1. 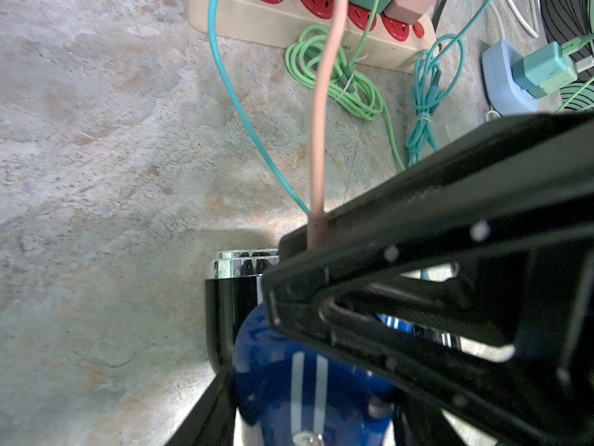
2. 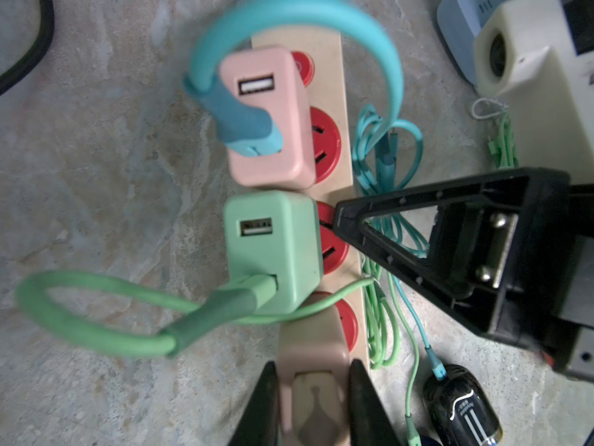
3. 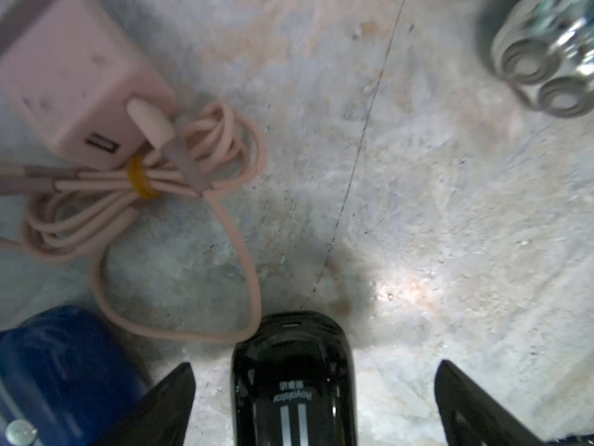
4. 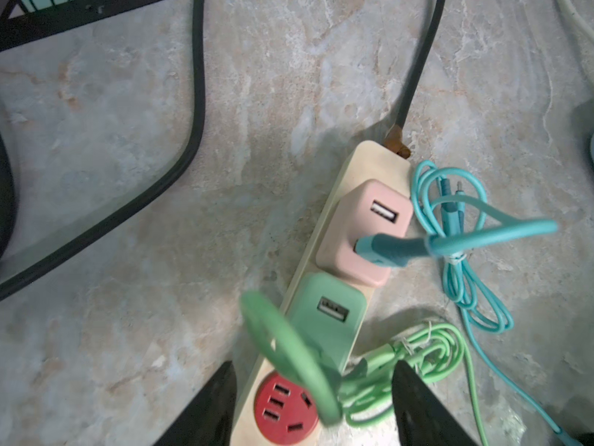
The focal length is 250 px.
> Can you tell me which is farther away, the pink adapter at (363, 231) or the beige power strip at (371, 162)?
the beige power strip
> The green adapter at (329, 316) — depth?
122 mm
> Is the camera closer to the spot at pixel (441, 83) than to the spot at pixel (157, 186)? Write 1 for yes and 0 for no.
0
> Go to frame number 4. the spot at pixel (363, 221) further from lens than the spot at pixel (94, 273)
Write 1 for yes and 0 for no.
0
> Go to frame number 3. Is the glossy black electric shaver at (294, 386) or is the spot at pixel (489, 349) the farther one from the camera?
the spot at pixel (489, 349)
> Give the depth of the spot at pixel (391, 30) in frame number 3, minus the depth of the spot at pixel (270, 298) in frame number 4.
-56 mm
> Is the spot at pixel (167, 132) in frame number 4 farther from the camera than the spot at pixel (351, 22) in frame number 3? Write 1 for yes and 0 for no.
1
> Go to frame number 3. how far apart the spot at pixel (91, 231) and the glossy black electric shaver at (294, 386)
103 mm
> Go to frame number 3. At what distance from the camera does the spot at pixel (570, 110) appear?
101 mm
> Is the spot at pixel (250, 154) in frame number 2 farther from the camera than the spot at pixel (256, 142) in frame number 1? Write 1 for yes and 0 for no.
0
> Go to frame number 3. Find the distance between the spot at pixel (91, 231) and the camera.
109 mm
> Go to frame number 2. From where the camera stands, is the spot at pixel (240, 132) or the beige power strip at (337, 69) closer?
the spot at pixel (240, 132)
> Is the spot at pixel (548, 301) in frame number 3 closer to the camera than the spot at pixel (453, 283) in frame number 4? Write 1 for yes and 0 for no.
1
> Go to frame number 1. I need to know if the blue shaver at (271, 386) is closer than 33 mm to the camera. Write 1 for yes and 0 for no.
0
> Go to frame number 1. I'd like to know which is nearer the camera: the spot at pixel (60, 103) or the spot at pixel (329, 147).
the spot at pixel (60, 103)
